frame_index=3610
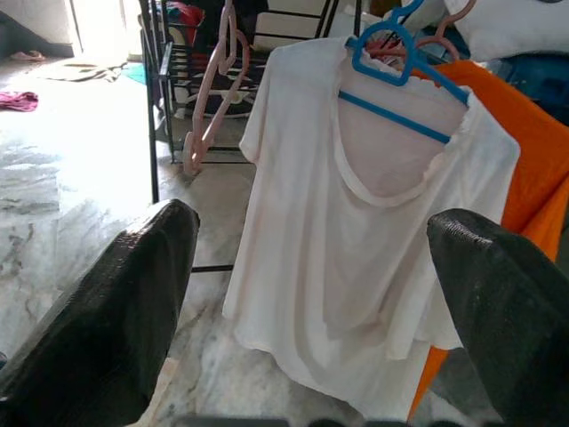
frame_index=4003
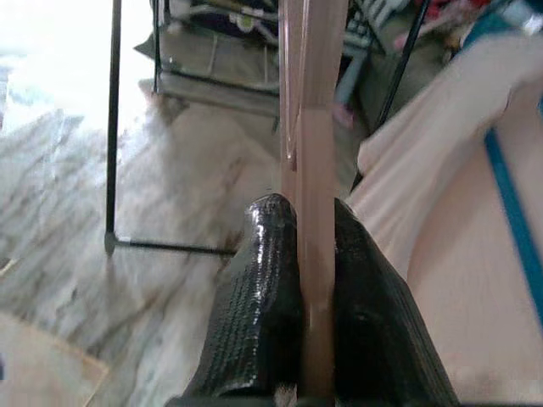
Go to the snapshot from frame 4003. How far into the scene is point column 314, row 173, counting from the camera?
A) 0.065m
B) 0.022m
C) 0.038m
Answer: A) 0.065m
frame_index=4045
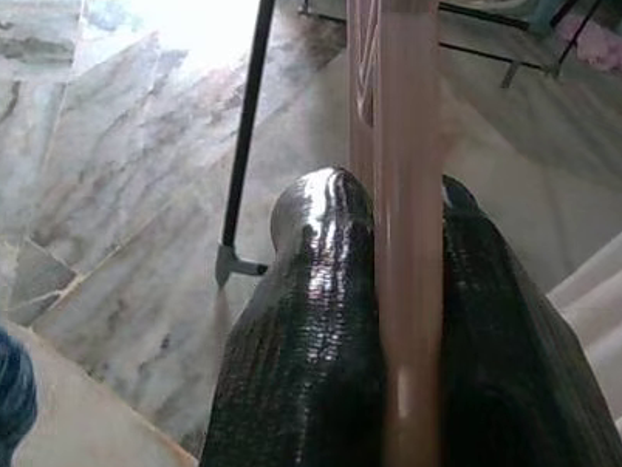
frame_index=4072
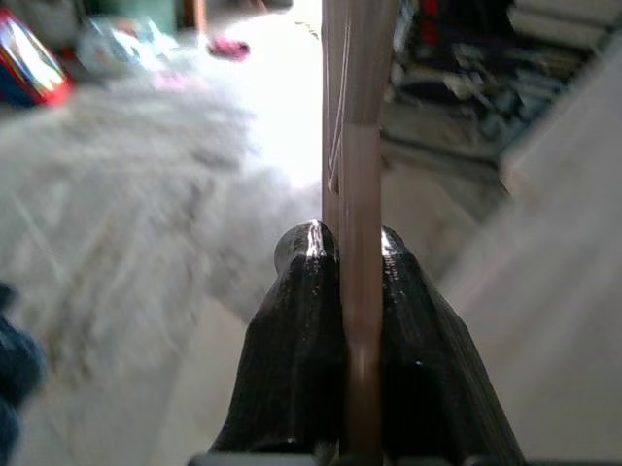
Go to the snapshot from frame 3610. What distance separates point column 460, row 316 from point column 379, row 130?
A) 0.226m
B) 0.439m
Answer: B) 0.439m
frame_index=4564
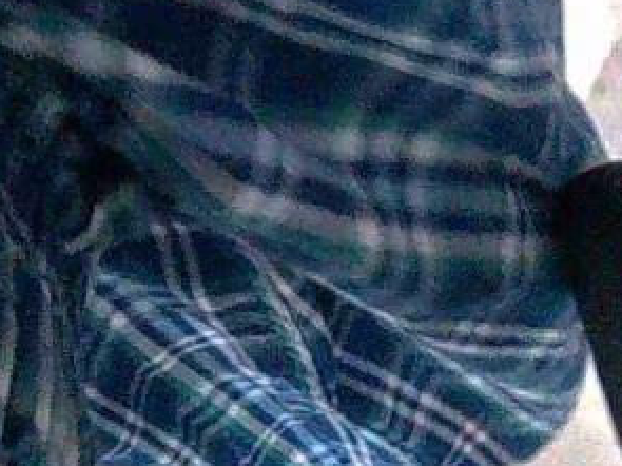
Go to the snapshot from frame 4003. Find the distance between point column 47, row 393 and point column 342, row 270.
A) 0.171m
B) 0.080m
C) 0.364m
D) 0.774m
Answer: D) 0.774m
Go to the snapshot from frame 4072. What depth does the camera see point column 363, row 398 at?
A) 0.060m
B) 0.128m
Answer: A) 0.060m
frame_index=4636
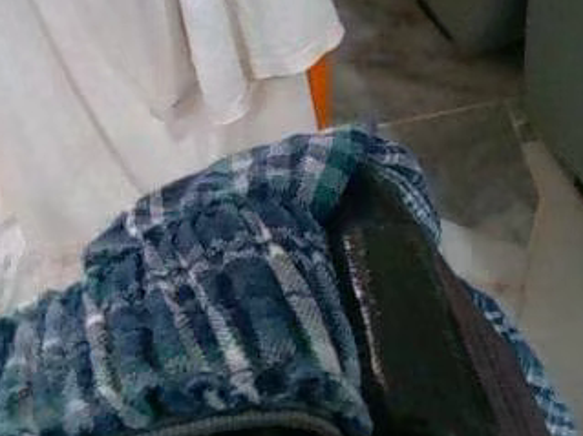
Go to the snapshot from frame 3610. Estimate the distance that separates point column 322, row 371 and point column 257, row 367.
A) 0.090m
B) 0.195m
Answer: B) 0.195m
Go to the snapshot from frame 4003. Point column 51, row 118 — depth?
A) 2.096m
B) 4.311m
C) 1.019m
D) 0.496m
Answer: C) 1.019m
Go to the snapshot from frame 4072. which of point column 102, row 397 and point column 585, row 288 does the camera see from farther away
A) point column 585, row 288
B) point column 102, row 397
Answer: B) point column 102, row 397
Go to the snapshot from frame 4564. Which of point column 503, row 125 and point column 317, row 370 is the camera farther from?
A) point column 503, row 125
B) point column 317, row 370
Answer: B) point column 317, row 370
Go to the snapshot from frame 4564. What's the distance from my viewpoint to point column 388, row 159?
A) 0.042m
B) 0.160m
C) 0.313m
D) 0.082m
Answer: D) 0.082m
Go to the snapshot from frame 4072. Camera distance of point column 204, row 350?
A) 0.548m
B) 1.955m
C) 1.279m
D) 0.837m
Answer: D) 0.837m
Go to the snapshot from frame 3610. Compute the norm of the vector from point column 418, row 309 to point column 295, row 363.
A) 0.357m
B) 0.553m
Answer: A) 0.357m
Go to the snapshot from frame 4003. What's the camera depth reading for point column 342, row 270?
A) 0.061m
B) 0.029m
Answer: A) 0.061m
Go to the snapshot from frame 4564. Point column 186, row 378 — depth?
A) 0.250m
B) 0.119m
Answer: B) 0.119m
